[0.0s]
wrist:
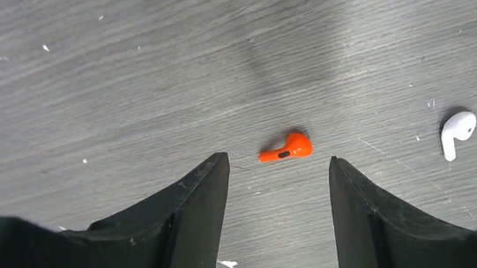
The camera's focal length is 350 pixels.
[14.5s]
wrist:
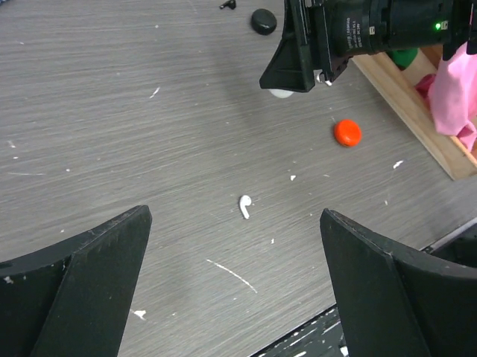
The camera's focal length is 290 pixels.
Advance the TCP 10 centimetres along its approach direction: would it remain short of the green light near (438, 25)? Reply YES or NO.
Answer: YES
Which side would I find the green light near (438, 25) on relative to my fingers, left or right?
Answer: right
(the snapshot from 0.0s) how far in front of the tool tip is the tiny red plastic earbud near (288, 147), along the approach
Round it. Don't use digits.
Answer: three centimetres
